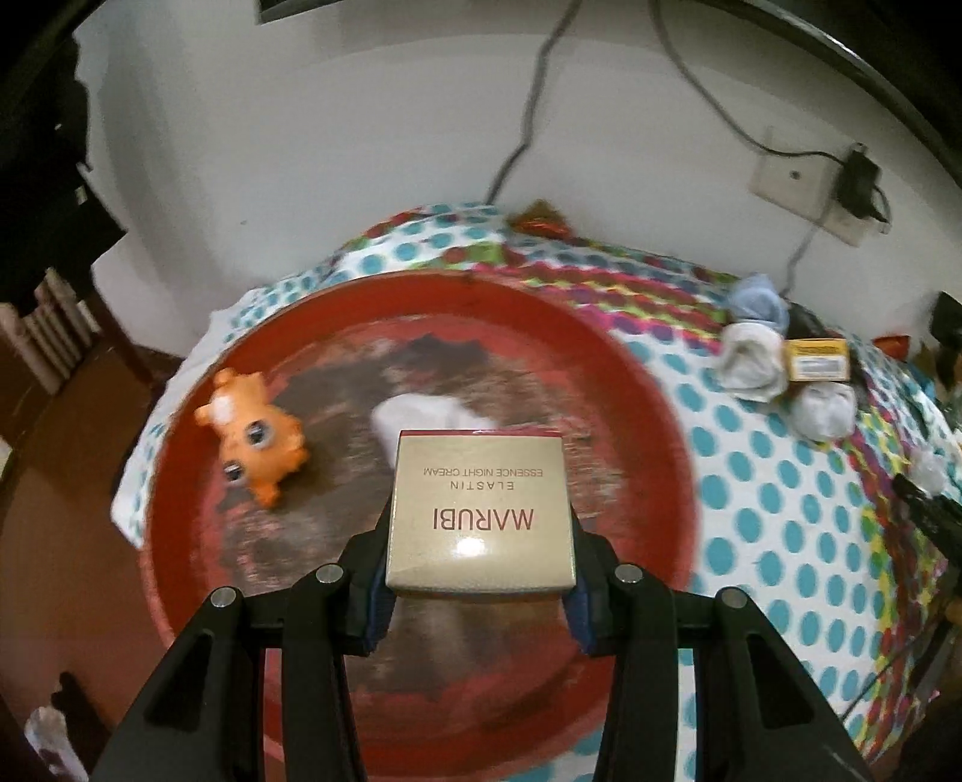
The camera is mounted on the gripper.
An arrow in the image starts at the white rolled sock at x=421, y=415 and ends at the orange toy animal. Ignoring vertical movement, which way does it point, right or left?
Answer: left
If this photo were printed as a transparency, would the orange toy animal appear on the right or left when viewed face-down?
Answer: right
